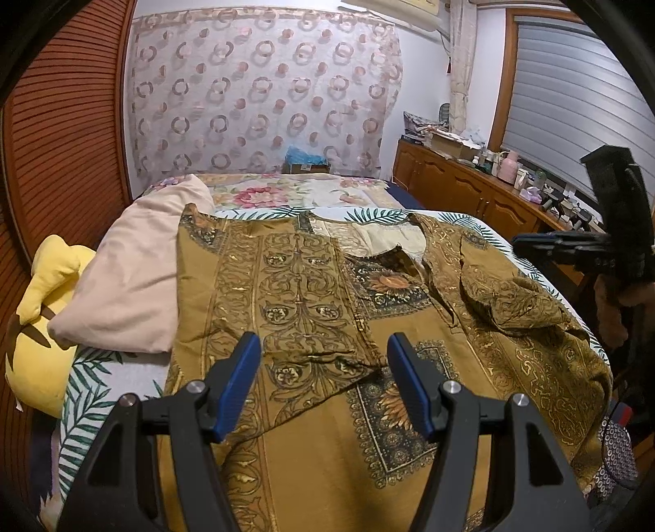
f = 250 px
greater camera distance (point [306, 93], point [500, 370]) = point [306, 93]
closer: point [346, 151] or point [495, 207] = point [495, 207]
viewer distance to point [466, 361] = 19 centimetres
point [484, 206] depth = 134 centimetres
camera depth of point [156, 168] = 163 centimetres
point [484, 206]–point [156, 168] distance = 248 centimetres
